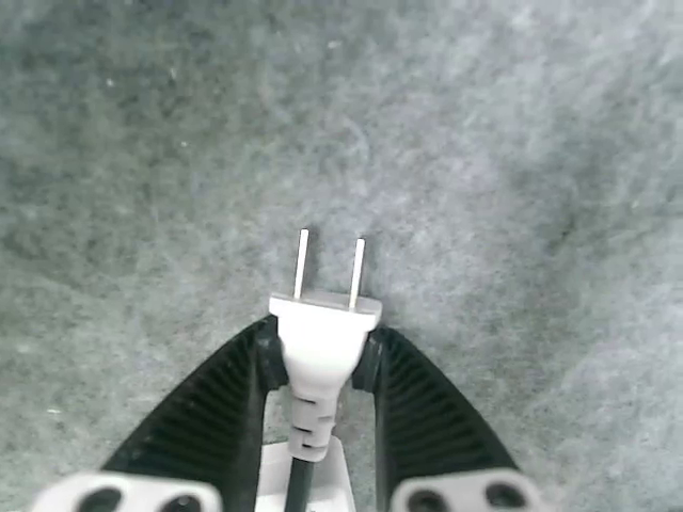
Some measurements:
Work out how far the white two-prong plug @ (322, 316) is from the camera's viewpoint. Round it.

Roughly 11 cm from the viewpoint.

Depth to the spot at pixel (592, 209), please. Round it.

Around 11 cm.

Please tell me the depth of the spot at pixel (189, 303) as seen from the camera. Round it.

It's about 12 cm away.

Estimate how far from the lens the spot at pixel (665, 431) is. Round it.

I'd say 14 cm.

